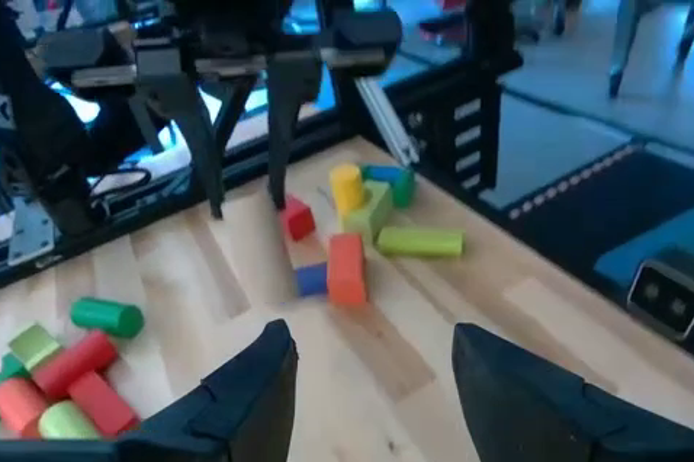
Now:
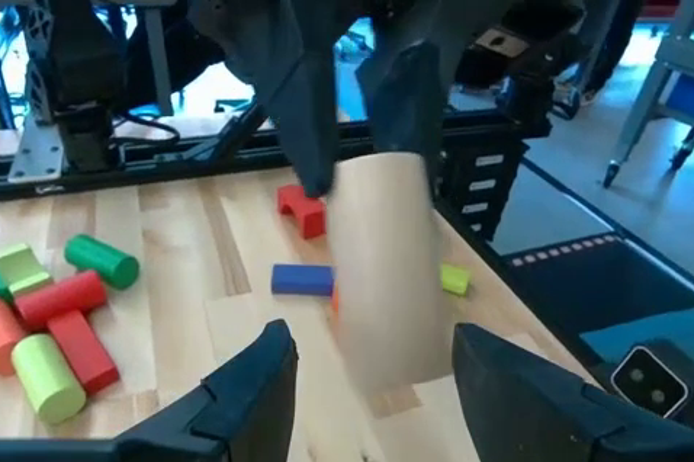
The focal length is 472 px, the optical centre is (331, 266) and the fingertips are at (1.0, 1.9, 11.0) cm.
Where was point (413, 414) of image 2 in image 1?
[430, 388]
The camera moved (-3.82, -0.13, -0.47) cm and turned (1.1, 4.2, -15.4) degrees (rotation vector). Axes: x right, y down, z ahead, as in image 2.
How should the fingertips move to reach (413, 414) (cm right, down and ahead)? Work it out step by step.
Same point in image 1: (430, 388)
Lens distortion: small
Without the rotation = (430, 388) rotated by (-1.1, -4.2, 15.4) degrees = (358, 414)
Disparity in x = 358 - 413 = -55 px
Pixels from centre = 358 - 331 = 27 px
Depth = (focal length * move right - pixels from centre * move ahead) / disparity = (472 * (-3.82) - 27 * (-0.47)) / (-55) = (-1803.04 - (-12.69)) / (-55) = -1790.35 / (-55) = 32.6 cm
Right of the camera = (x - centre x) * depth / focal length = (413 - 331) * 32.6 / 472 = 5.7 cm
Down from the camera = (y - centre y) * depth / focal length = (414 - 266) * 32.6 / 472 = 10.2 cm
From the fingertips = (right, down, depth) - fingertips = (5.7, 10.2, 32.6) - (1.0, 1.9, 11.0) = (4.7, 8.3, 21.6) cm
Between the fingers? no
